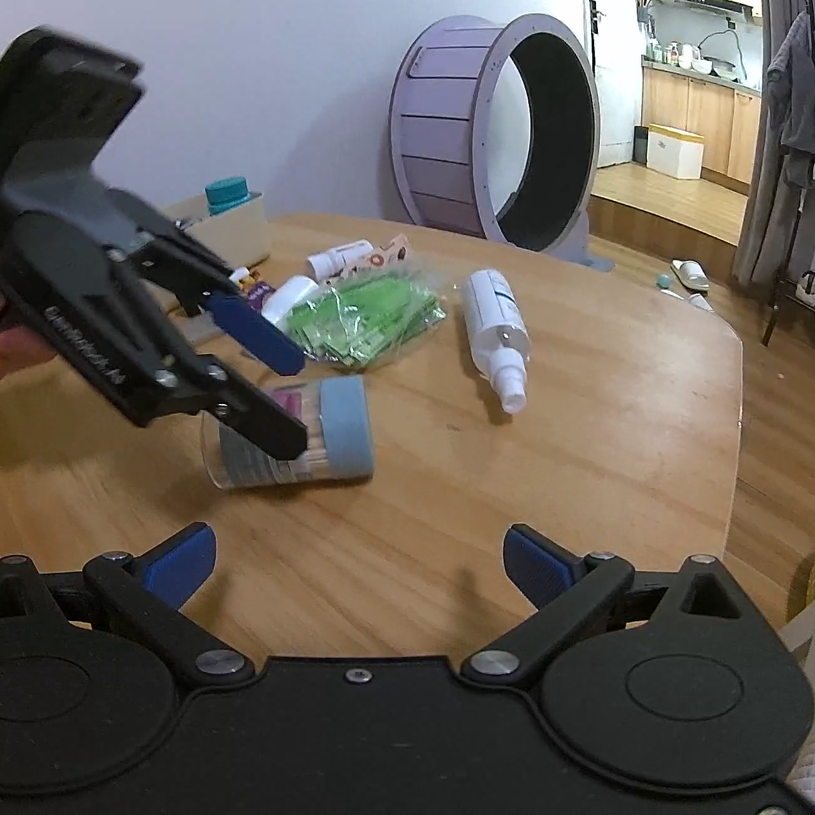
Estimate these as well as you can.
Not the length, the width: how wide is the white bottle seen at <497, 334>?
a: 2.5 cm
b: 3.6 cm
c: 5.2 cm
b
